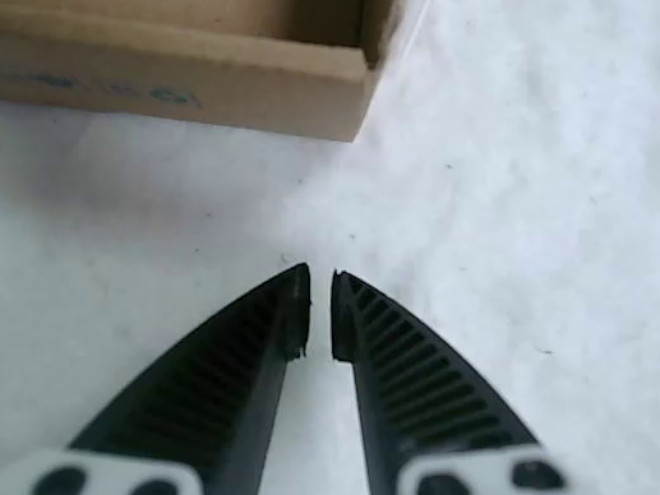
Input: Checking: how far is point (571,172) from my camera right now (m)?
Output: 0.165
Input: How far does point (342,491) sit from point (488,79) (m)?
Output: 0.124
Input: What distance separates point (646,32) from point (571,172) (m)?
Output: 0.048
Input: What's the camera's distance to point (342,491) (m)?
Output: 0.160
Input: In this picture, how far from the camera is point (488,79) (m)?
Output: 0.166
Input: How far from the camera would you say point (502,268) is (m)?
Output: 0.164
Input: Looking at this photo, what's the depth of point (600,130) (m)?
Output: 0.166
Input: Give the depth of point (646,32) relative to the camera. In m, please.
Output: 0.165
